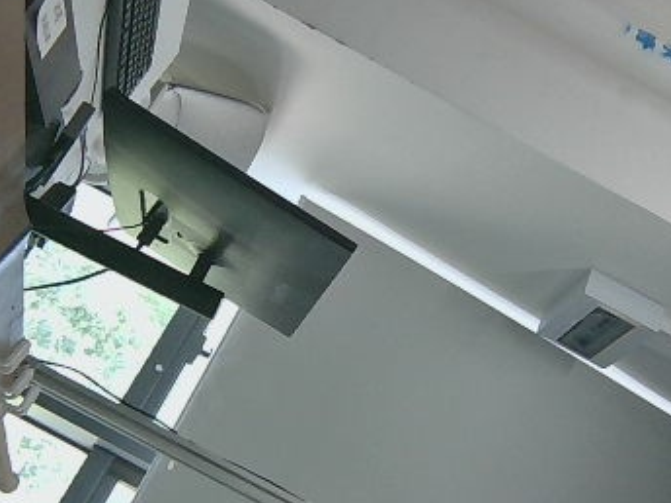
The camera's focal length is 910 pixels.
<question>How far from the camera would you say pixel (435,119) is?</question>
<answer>2.40 m</answer>
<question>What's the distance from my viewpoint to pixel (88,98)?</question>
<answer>1.35 m</answer>
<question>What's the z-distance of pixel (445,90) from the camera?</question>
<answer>2.34 m</answer>
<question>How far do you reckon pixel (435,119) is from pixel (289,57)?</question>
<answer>0.42 m</answer>
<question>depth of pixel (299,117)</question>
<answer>2.61 m</answer>
